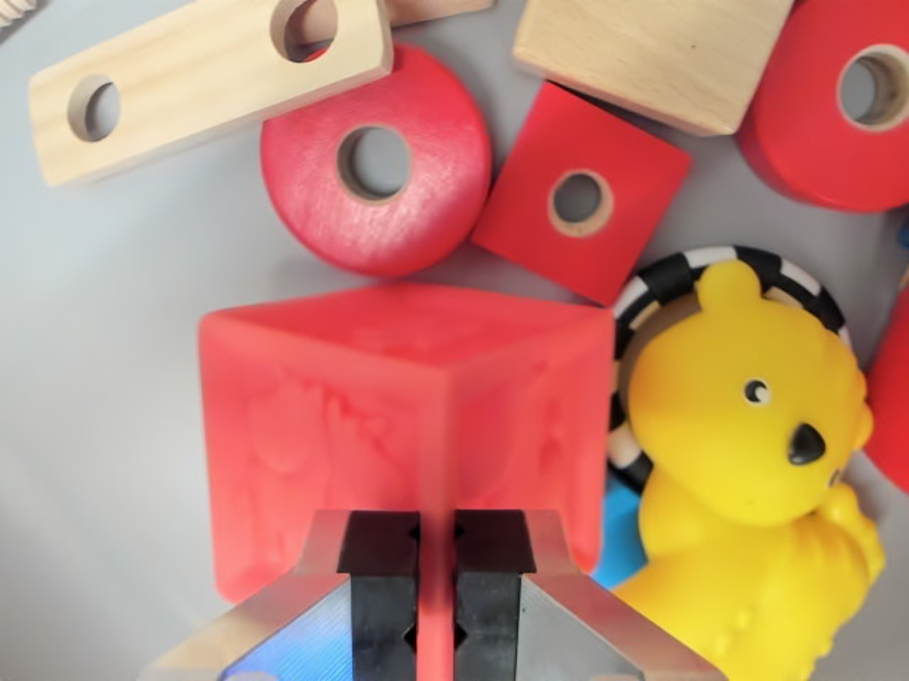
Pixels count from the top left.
how wide would u say the red holed square at (x=570, y=138) is
(1) 0.122 m
(2) 0.034 m
(3) 0.229 m
(4) 0.065 m
-> 2
Find the distance between the red holed square at (x=570, y=138) and the camera.
(1) 0.072 m
(2) 0.305 m
(3) 0.148 m
(4) 0.626 m
-> 3
